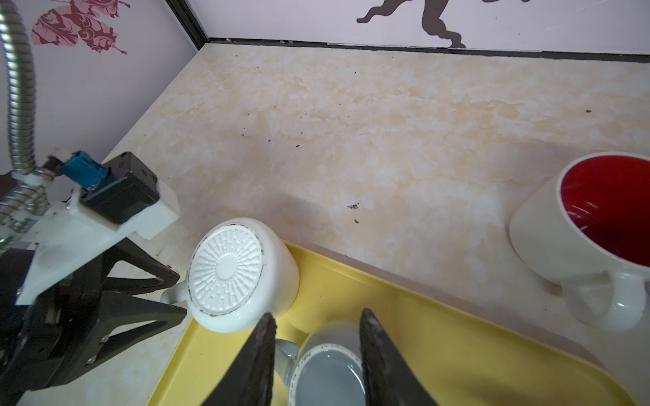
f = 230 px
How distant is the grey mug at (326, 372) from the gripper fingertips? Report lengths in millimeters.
About 65 mm straight-line.
